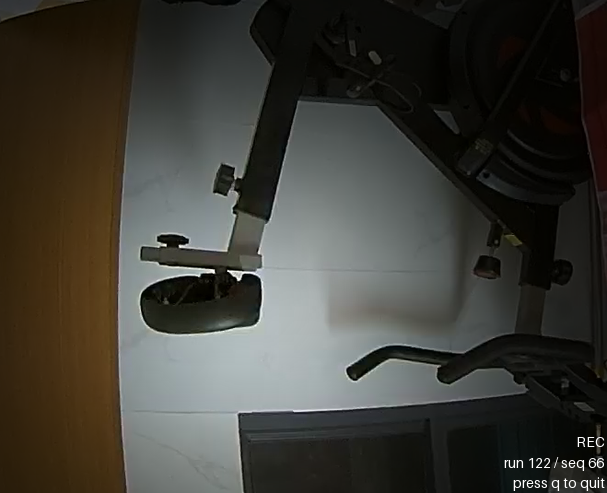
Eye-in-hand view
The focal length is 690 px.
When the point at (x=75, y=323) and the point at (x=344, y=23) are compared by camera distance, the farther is the point at (x=344, y=23).
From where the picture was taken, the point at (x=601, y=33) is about 47 inches away.
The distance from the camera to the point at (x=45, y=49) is 30 inches.
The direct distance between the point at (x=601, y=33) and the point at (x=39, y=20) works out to 40 inches.
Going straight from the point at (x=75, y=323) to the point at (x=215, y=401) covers 26 inches.
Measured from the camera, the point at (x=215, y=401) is 54 inches away.
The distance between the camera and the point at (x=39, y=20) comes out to 30 inches.
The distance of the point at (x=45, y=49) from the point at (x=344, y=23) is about 24 inches.
